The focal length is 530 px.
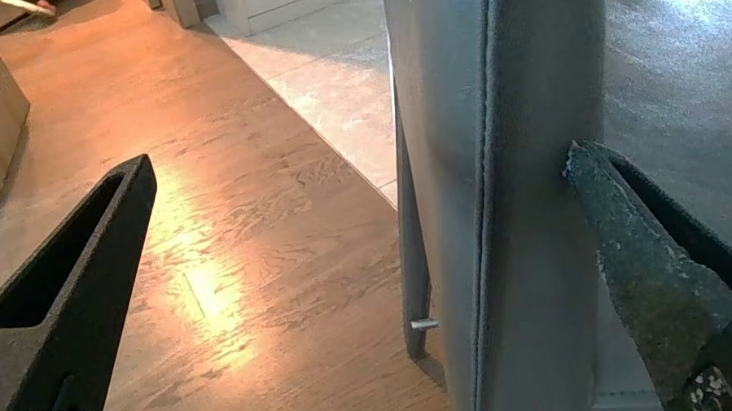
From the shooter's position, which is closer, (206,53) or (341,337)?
(341,337)

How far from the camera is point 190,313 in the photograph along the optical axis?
37.40 inches

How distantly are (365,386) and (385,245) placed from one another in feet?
0.950

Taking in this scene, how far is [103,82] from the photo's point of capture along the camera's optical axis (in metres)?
1.590

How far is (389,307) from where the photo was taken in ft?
3.020

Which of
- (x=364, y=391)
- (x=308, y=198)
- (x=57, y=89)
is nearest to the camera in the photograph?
(x=364, y=391)

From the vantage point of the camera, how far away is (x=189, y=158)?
4.219 feet

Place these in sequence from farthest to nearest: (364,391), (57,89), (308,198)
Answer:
(57,89)
(308,198)
(364,391)

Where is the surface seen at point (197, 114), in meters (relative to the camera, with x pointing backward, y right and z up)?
(-1.424, -0.468, 0.253)

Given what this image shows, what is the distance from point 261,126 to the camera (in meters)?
1.356

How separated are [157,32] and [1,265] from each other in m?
1.082

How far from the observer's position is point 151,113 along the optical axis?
4.746ft

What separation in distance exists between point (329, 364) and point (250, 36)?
1.271 metres

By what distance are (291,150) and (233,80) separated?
42.1 centimetres

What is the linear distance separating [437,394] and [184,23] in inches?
61.96

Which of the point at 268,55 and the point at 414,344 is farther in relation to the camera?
the point at 268,55

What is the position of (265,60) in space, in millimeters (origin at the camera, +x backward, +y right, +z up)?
(-1611, -315, 453)

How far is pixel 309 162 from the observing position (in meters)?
1.232

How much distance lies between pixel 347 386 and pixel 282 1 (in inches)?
54.52

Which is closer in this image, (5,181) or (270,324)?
(270,324)

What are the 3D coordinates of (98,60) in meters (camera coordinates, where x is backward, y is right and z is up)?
(-1.703, -0.908, 0.492)

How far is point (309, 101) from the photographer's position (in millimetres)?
1427

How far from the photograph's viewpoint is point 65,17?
78.64 inches
